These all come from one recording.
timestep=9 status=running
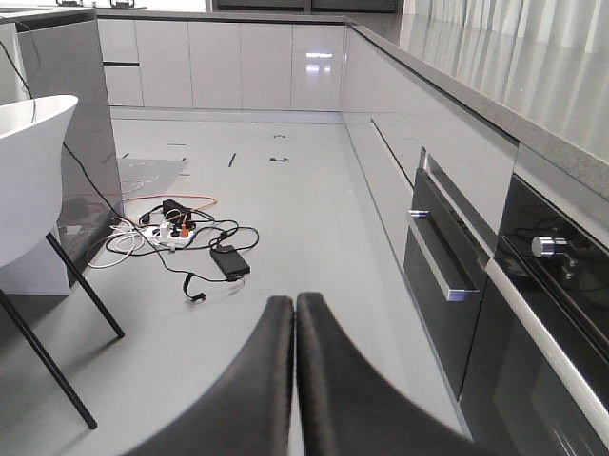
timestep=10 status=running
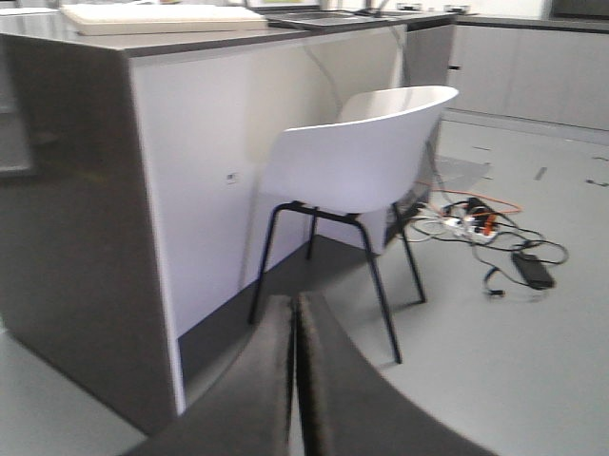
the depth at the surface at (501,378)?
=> 4 feet
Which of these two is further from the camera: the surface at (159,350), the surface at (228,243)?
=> the surface at (228,243)
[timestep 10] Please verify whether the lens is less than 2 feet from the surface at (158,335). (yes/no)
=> no
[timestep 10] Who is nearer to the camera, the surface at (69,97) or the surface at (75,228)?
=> the surface at (69,97)
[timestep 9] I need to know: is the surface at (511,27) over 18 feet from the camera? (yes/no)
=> no
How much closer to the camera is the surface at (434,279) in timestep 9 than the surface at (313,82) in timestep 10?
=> 1 foot
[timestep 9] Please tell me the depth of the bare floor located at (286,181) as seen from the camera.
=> 9 feet
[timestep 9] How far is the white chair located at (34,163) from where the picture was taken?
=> 3 feet
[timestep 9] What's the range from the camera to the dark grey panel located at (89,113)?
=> 6 feet
